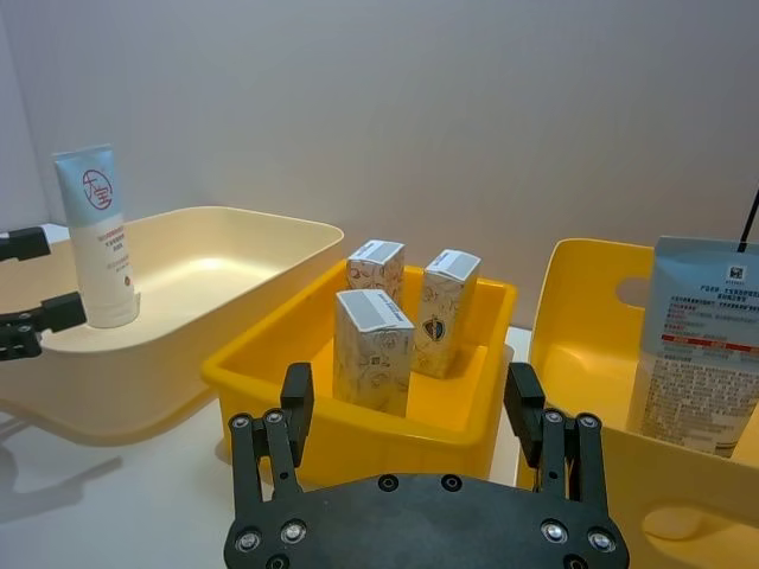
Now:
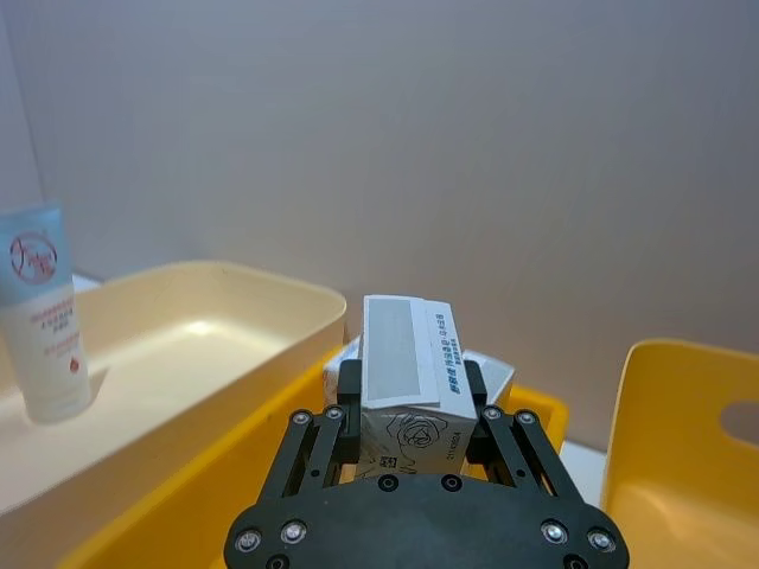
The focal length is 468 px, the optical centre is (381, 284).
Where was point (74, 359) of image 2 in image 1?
[127, 276]
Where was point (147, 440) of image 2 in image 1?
[227, 308]
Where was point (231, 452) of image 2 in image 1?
[287, 316]
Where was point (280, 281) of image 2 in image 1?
[282, 219]
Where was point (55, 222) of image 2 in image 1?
[108, 161]
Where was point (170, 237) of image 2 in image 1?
[174, 187]
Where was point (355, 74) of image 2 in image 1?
[351, 44]
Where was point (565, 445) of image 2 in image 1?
[513, 329]
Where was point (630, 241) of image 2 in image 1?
[557, 171]
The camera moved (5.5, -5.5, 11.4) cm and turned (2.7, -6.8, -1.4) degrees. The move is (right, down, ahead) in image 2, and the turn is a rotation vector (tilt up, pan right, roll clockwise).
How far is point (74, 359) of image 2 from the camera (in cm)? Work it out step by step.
Same point in image 1: (127, 276)
Lens distortion: small
Corrected for the turn = (127, 276) rotated by (-2.7, 6.8, 1.4) degrees = (195, 293)
Shift in x = 195 - 74 = 121 px
Pixels from centre = 195 - 381 = -186 px
Depth = (focal length * move right - pixels from centre * move ahead) / shift = (468 * 5.5 - (-186) * 11.4) / 121 = (2574 - (-2120.4)) / 121 = 4694.4 / 121 = 38.8 cm
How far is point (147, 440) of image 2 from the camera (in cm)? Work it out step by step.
Same point in image 1: (227, 308)
Lens distortion: small
Corrected for the turn = (227, 308) rotated by (-2.7, 6.8, 1.4) degrees = (285, 326)
Shift in x = 285 - 147 = 138 px
Pixels from centre = 285 - 381 = -96 px
Depth = (focal length * move right - pixels from centre * move ahead) / shift = (468 * 5.5 - (-96) * 11.4) / 138 = (2574 - (-1094.4)) / 138 = 3668.4 / 138 = 26.6 cm
